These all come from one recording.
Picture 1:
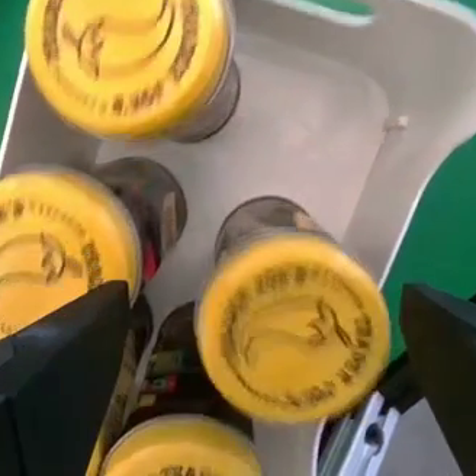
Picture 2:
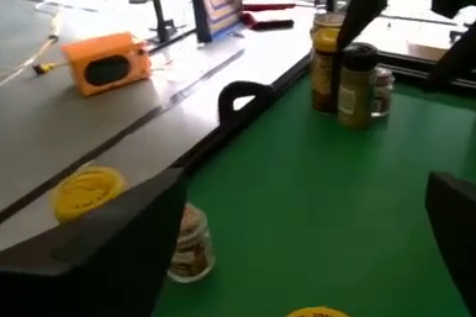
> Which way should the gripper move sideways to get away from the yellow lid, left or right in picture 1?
Right.
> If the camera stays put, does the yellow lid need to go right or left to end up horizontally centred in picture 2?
Right.
